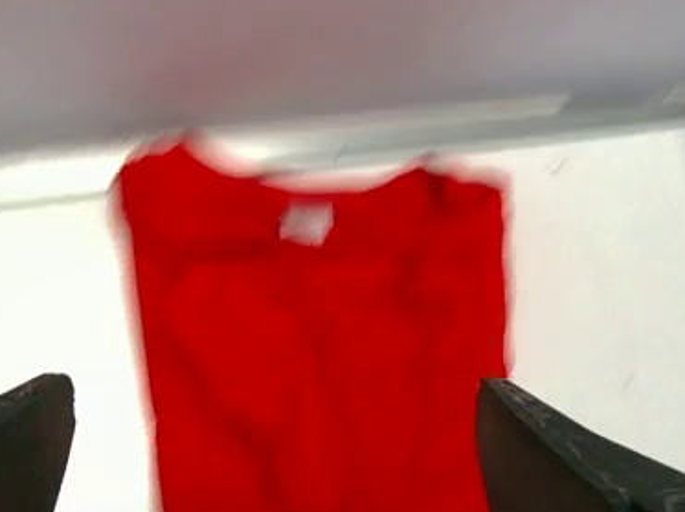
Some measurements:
I'd like the distance from the camera to the strip located at (329, 470). Report lengths in inches. Reply in plain English. Answer: 15.6 inches.
distance camera the spot at (212, 456)
Report lengths in inches. Reply in plain English. Answer: Somewhere near 15.1 inches.
I'd like to know the distance between the strip located at (329, 470) and the spot at (636, 177). Report lengths in inches. Reply in plain English. Answer: Approximately 12.6 inches.
